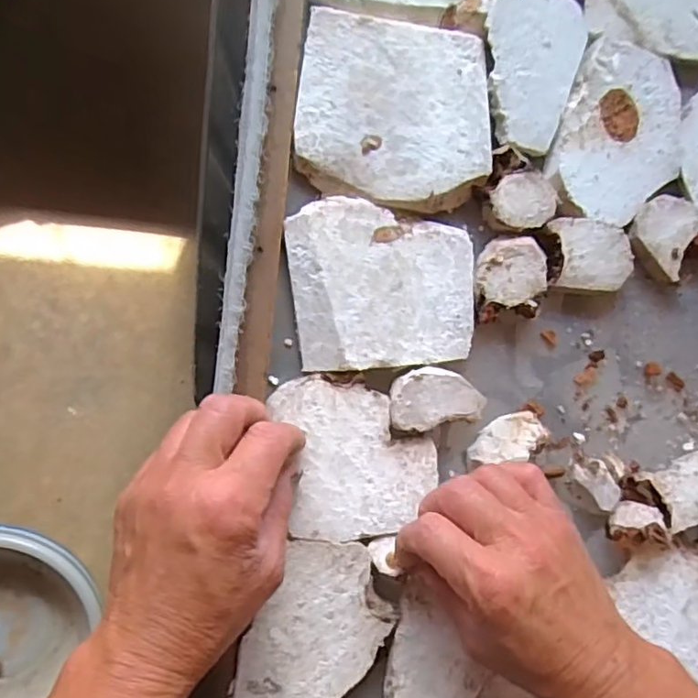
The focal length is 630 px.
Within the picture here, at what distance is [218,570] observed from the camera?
259mm

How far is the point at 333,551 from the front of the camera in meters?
0.34

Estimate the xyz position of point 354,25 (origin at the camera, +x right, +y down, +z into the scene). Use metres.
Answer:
(0.003, -0.178, 0.350)

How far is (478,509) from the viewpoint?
0.30 metres

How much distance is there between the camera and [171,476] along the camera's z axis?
0.27m

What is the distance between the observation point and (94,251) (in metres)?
1.03

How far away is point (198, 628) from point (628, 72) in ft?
1.28

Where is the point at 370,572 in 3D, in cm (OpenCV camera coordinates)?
(1.2, 12.1, 33.9)

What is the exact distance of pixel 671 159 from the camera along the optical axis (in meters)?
0.39

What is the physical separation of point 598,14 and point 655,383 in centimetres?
23.1

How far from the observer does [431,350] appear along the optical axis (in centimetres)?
36.0

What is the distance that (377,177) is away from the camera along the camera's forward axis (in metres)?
0.35

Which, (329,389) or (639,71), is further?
(639,71)

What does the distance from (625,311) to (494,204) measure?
111 mm

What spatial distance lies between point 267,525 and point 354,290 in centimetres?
13.2

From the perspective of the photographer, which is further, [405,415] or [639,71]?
[639,71]

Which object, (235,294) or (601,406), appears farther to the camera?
(601,406)

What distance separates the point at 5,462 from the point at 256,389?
0.78 meters

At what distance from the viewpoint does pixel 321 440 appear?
0.34m

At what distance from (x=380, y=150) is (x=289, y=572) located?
23.6cm

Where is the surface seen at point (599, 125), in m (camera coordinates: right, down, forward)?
(0.153, -0.136, 0.383)
